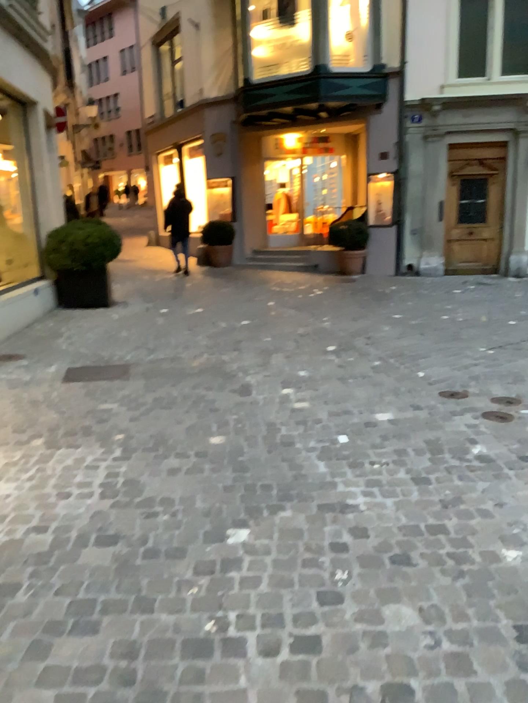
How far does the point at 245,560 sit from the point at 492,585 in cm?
88

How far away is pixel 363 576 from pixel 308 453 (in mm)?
1114

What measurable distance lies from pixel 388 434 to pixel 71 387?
91.5 inches

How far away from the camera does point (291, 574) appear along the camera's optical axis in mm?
2117

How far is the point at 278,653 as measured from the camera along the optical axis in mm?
1745

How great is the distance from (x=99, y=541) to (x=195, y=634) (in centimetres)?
68

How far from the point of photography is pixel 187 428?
3.52m

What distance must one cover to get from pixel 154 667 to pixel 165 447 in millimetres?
1607

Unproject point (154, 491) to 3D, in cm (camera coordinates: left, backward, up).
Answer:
(51, -274, -69)

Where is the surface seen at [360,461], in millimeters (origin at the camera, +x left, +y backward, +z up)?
(-508, -3064, -615)

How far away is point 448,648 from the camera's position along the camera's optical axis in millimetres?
1748

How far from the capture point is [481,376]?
4.48 m

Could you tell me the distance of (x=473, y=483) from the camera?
2791 millimetres

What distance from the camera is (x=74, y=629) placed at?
183 centimetres

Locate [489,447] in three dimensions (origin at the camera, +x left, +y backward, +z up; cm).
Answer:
(-123, -319, -56)

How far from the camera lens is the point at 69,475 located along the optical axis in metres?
2.91

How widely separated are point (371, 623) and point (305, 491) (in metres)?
0.92

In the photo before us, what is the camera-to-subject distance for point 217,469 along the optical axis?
9.75 ft
